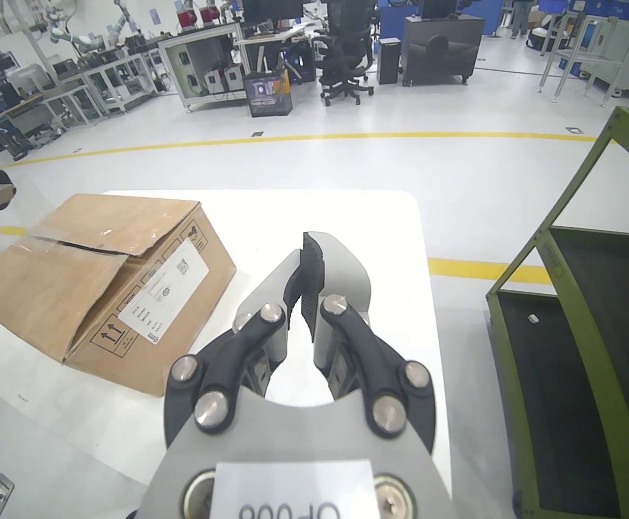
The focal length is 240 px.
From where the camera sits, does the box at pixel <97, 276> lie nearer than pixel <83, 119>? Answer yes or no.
yes
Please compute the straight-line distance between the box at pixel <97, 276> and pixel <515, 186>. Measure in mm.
2039 millimetres
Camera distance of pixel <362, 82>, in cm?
308.2 centimetres
